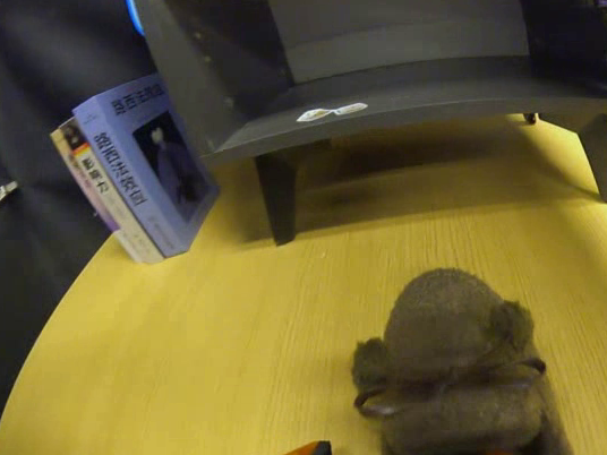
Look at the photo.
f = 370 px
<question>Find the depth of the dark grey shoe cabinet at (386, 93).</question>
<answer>About 0.313 meters.</answer>
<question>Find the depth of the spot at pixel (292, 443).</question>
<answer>About 0.184 meters.</answer>
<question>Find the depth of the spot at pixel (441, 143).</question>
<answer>About 0.481 meters.</answer>
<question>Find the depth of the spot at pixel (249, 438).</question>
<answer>About 0.196 meters.</answer>
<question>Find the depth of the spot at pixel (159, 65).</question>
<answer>About 0.259 meters.</answer>
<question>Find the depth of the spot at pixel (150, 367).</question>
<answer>About 0.294 meters.</answer>
